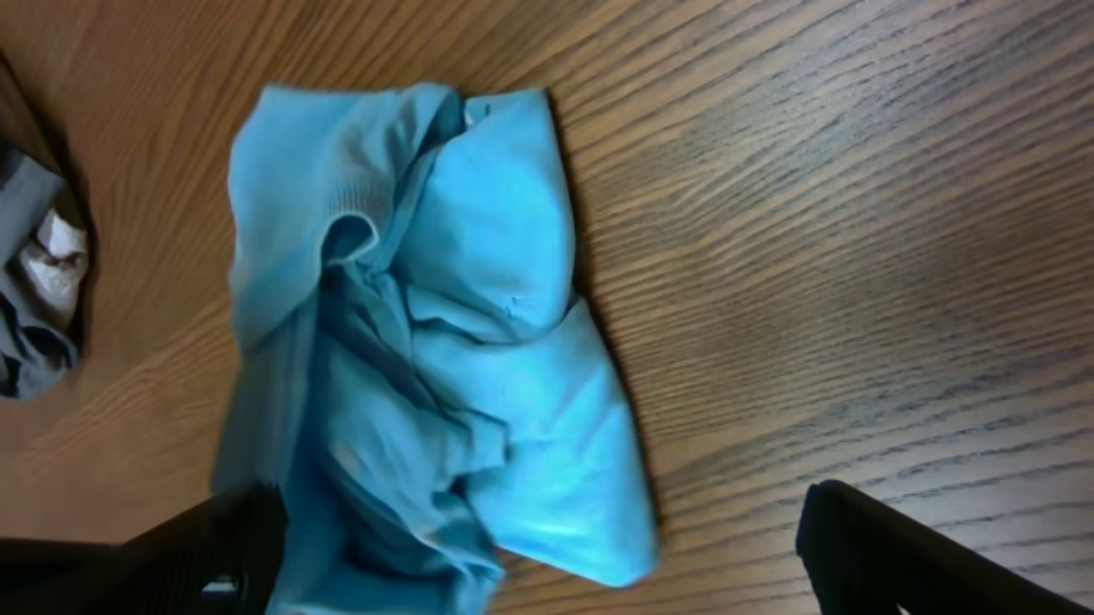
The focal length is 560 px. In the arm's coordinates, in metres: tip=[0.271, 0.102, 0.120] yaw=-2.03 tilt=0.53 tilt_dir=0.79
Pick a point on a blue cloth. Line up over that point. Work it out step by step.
Blue cloth: pixel (431, 410)
Going straight down, the gripper lands at: (715, 317)
Error right in the picture ≈ -0.111 m
Error up in the picture ≈ -0.050 m
Picture right, in the arm's axes = (cos(yaw), sin(yaw)) = (cos(-2.03), sin(-2.03)) = (-0.443, -0.896)
Picture up, in the arm's axes = (-sin(yaw), cos(yaw)) = (0.896, -0.443)
Move = error right × picture right + error up × picture up = -0.111 × (-0.443, -0.896) + (-0.050) × (0.896, -0.443) = (0.004, 0.122) m
Goal = tip + move = (0.271, 0.102) + (0.004, 0.122) = (0.275, 0.224) m
Distance to move = √(0.004² + 0.122²) = 0.122 m
Lined up already (within 0.02 m)? 0.122 ≥ 0.02, so no
